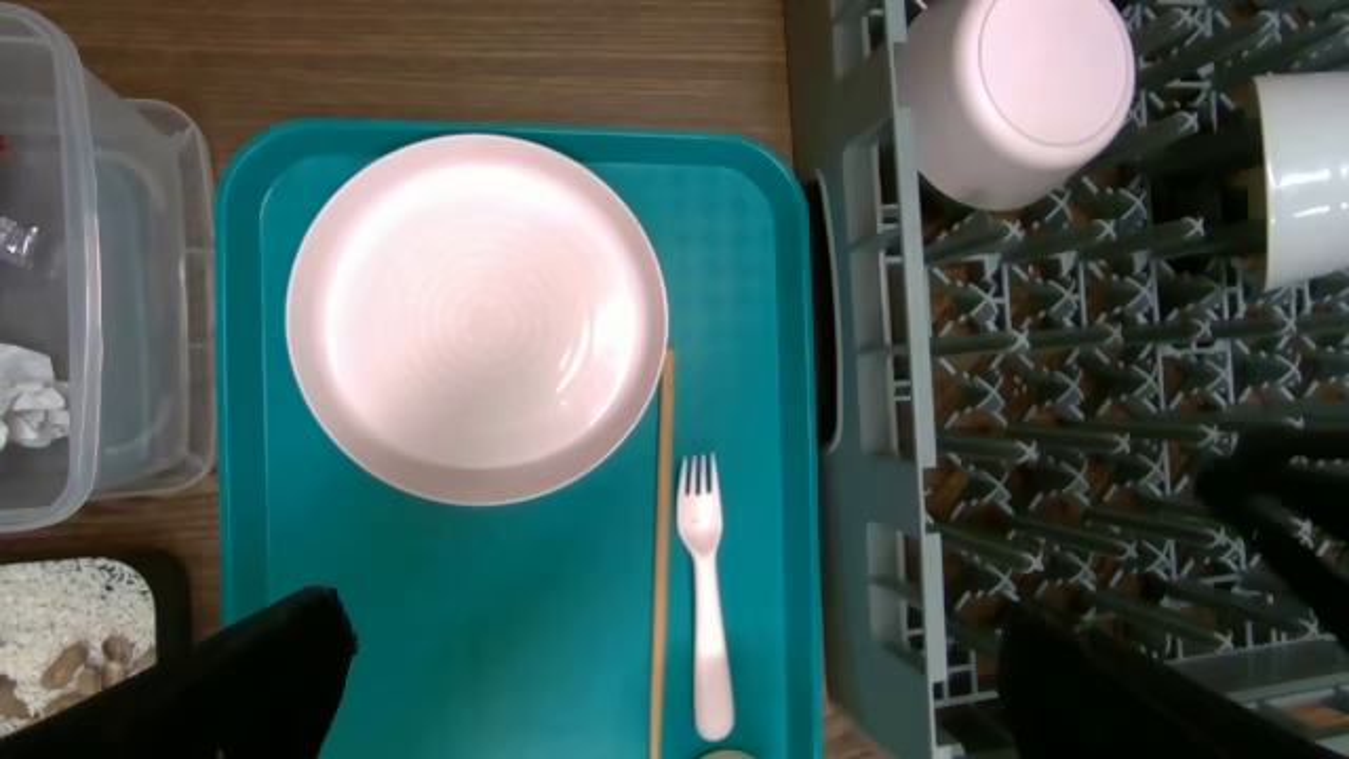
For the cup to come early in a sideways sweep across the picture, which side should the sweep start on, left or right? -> right
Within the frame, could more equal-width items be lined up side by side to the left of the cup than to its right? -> yes
